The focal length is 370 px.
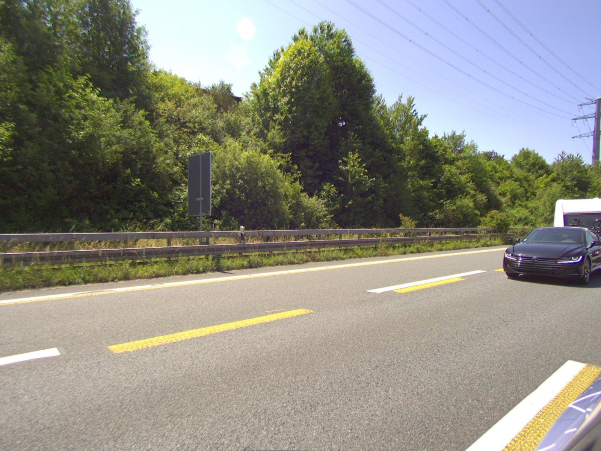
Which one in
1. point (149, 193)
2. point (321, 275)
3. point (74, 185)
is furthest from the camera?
point (149, 193)

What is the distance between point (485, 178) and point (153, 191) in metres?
31.7

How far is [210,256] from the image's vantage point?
37.6ft

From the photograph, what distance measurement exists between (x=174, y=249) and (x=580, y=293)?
1003cm

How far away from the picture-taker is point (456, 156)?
121 ft

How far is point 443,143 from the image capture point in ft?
119

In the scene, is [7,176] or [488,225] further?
[488,225]

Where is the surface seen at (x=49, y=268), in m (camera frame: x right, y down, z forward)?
(-5.88, 0.98, 8.45)

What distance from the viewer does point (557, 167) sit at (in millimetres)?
61239

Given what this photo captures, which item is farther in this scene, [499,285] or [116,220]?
[116,220]

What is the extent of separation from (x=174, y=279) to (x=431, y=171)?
2894 centimetres

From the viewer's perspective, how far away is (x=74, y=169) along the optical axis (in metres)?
13.0

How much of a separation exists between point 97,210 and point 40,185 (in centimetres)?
194

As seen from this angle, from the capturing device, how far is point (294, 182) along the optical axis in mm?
19880

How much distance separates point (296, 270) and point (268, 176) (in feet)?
22.5

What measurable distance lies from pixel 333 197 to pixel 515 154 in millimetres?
51667

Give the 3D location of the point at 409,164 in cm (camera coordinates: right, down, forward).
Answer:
(848, -461, 2963)

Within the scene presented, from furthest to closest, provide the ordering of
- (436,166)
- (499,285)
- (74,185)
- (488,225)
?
1. (436,166)
2. (488,225)
3. (74,185)
4. (499,285)

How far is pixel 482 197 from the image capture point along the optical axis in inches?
1381

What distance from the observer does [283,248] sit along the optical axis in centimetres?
1383

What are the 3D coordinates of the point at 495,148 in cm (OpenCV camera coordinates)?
(2744, -1052, 5414)

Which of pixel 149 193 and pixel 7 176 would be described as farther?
pixel 149 193

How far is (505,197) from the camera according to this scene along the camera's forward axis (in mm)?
37659
